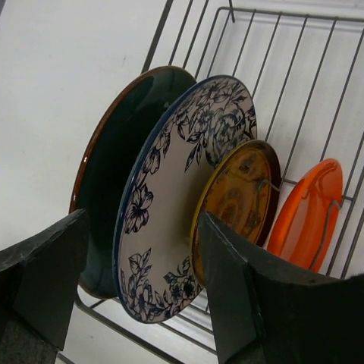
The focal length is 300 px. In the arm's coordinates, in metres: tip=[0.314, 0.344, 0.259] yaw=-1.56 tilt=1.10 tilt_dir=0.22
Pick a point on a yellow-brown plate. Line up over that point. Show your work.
Yellow-brown plate: at (242, 189)
Where the gripper would land: (223, 229)
Error right in the image ≈ 0.032 m
Error up in the image ≈ 0.035 m
Image right, in the arm's axes = (cos(yaw), sin(yaw)) = (cos(-1.56), sin(-1.56)) = (0.011, -1.000)
Image up, in the arm's axes = (-sin(yaw), cos(yaw)) = (1.000, 0.011)
Move = error right · image right + error up · image up = 0.032 · (0.011, -1.000) + 0.035 · (1.000, 0.011) = (0.035, -0.032) m
Goal = tip + move = (0.314, 0.344) + (0.035, -0.032) = (0.349, 0.312) m
Length of the move = √(0.035² + (-0.032)²) = 0.047 m
Lined up already (within 0.02 m)? 0.047 ≥ 0.02, so no
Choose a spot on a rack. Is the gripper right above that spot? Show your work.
Rack: at (268, 53)
Where the gripper would land: (223, 229)
Error right in the image ≈ 0.065 m
Error up in the image ≈ 0.215 m
Image right, in the arm's axes = (cos(yaw), sin(yaw)) = (cos(-1.56), sin(-1.56)) = (0.011, -1.000)
Image up, in the arm's axes = (-sin(yaw), cos(yaw)) = (1.000, 0.011)
Move = error right · image right + error up · image up = 0.065 · (0.011, -1.000) + 0.215 · (1.000, 0.011) = (0.216, -0.063) m
Goal = tip + move = (0.314, 0.344) + (0.216, -0.063) = (0.530, 0.281) m
Length of the move = √(0.216² + (-0.063)²) = 0.225 m
Lined up (within 0.02 m)? 0.225 ≥ 0.02, so no
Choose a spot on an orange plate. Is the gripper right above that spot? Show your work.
Orange plate: at (306, 209)
Where the gripper would land: (223, 229)
Error right in the image ≈ 0.084 m
Error up in the image ≈ 0.013 m
Image right, in the arm's axes = (cos(yaw), sin(yaw)) = (cos(-1.56), sin(-1.56)) = (0.011, -1.000)
Image up, in the arm's axes = (-sin(yaw), cos(yaw)) = (1.000, 0.011)
Move = error right · image right + error up · image up = 0.084 · (0.011, -1.000) + 0.013 · (1.000, 0.011) = (0.014, -0.084) m
Goal = tip + move = (0.314, 0.344) + (0.014, -0.084) = (0.328, 0.260) m
Length of the move = √(0.014² + (-0.084)²) = 0.085 m
Lined up (within 0.02 m)? 0.085 ≥ 0.02, so no
